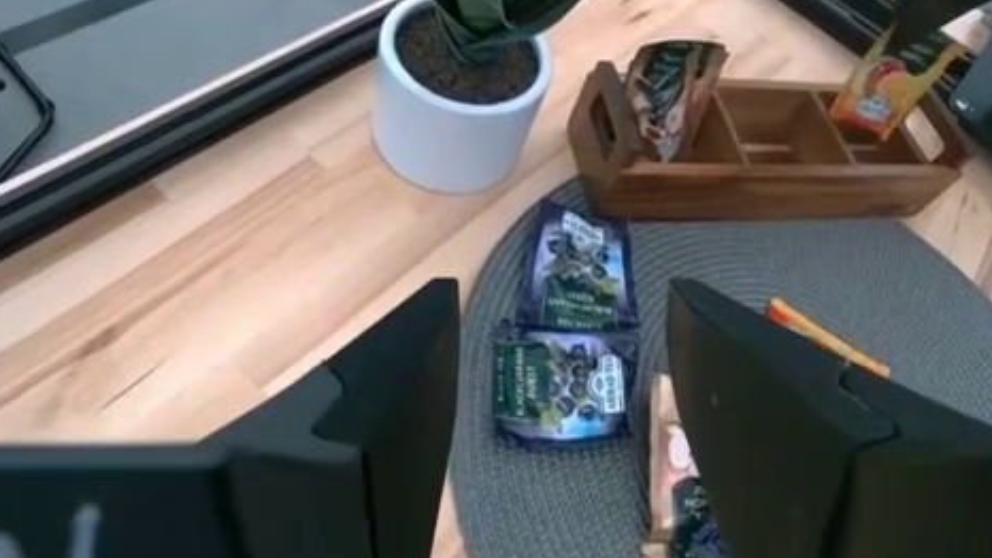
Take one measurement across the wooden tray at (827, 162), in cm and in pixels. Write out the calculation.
Actual size ≈ 25.8 cm
Edges: (570, 135), (959, 175)
Size in pixels = √((959 - 570)² + (175 - 135)²) = 391 px
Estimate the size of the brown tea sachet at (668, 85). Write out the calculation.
Actual size ≈ 6.9 cm
Edges: (645, 148), (686, 40)
Size in pixels = √((686 - 645)² + (148 - 40)²) = 116 px
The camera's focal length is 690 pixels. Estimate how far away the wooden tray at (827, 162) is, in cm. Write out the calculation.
Depth = focal length · actual size / size in pixels = 690 · 25.8 / 391 = 45.5 cm
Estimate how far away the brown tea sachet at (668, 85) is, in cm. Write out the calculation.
Depth = focal length · actual size / size in pixels = 690 · 6.9 / 116 = 41.0 cm
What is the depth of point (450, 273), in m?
0.376
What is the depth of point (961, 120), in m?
0.530
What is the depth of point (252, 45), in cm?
150.3
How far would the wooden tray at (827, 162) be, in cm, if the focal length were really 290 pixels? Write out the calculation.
Depth = focal length · actual size / size in pixels = 290 · 25.8 / 391 = 19.1 cm
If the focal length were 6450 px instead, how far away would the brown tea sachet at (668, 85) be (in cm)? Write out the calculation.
Depth = focal length · actual size / size in pixels = 6450 · 6.9 / 116 = 383.7 cm
